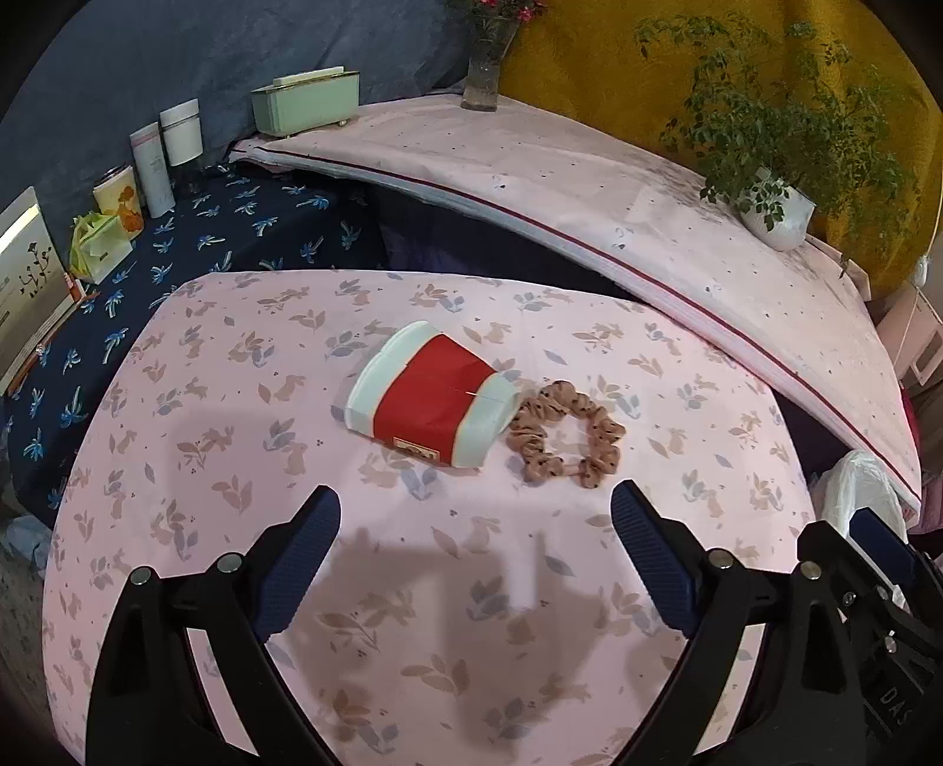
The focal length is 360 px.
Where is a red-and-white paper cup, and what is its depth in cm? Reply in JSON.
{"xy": [427, 397], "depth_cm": 19.9}
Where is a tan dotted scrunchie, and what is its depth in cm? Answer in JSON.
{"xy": [558, 400], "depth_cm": 23.5}
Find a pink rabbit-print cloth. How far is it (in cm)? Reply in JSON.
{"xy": [476, 615], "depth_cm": 16.1}
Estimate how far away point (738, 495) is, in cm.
21.5
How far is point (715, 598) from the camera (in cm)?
5.3
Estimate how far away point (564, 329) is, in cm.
29.6
